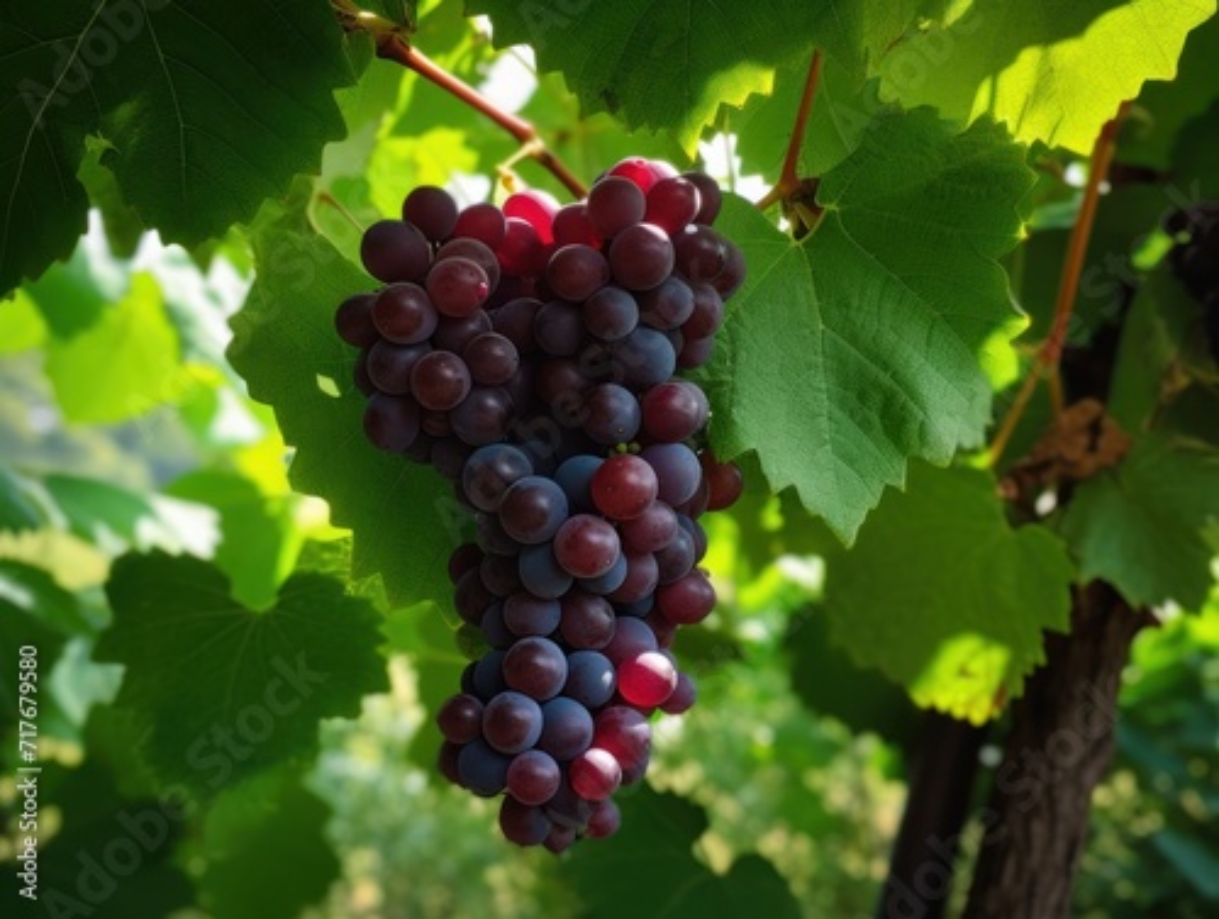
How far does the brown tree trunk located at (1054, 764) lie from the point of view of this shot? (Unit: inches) 33.5
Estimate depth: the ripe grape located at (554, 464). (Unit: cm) 60.7
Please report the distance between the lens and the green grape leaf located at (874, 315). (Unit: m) 0.652
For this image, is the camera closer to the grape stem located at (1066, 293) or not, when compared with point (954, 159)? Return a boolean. false
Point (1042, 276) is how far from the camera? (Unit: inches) 35.9
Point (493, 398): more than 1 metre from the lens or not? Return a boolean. false
